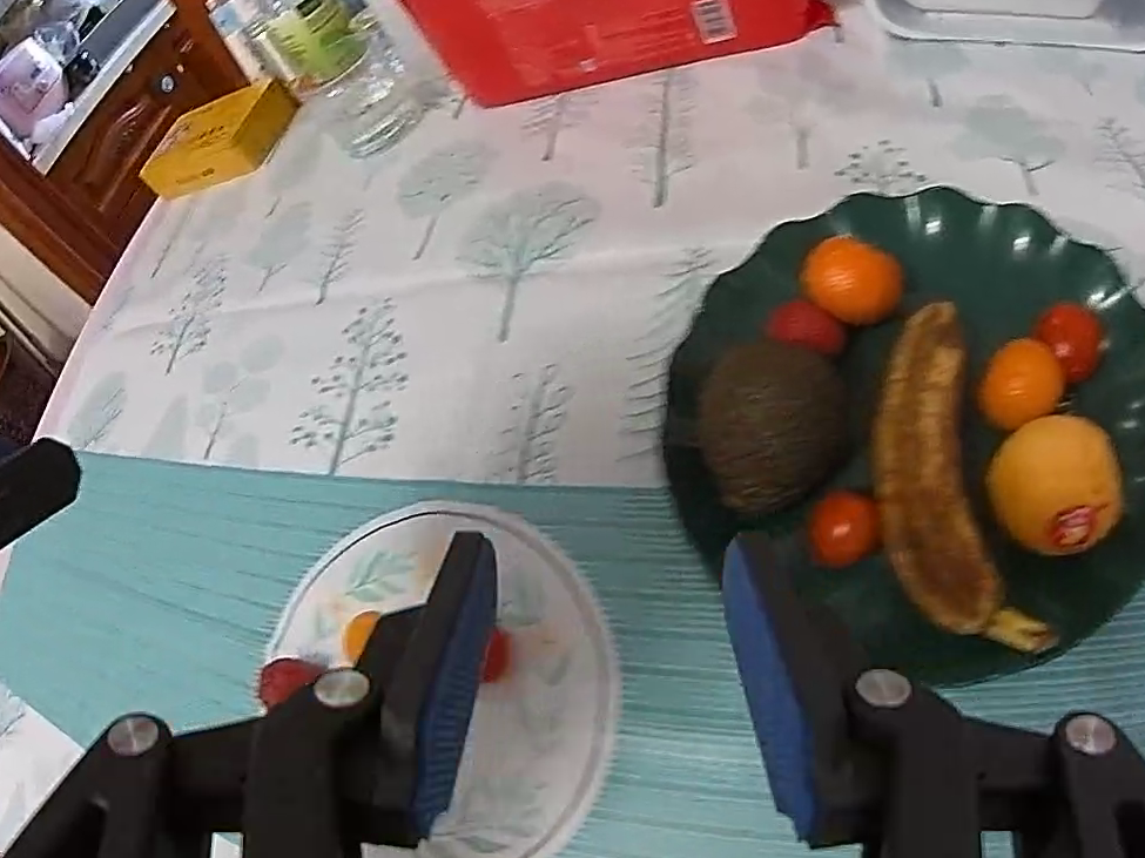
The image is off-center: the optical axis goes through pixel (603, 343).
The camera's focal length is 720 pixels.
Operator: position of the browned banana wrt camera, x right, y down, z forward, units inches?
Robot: (4.9, 1.6, 10.0)
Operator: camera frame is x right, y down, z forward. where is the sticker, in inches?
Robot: (6.7, 2.3, 8.6)
